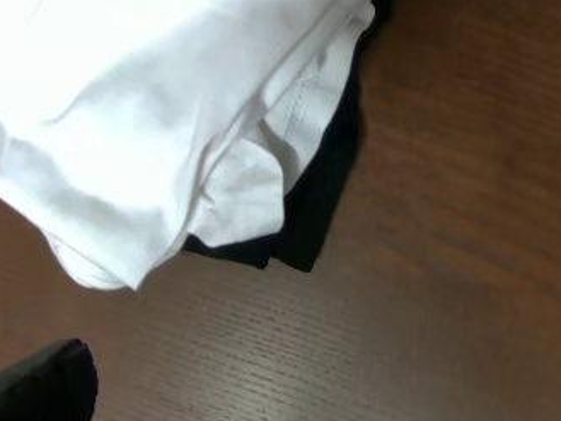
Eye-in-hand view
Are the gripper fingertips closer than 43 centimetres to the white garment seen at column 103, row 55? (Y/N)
Y.
